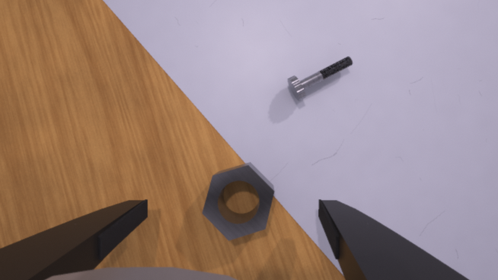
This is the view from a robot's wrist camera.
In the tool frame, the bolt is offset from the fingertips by 4 cm to the right, 6 cm up and 2 cm forward.
